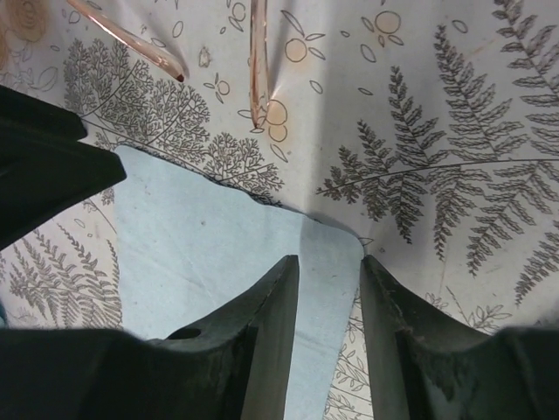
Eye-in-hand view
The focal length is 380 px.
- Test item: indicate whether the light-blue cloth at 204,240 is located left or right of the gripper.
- Left.
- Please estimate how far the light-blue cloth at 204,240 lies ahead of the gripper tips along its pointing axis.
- About 0.027 m.
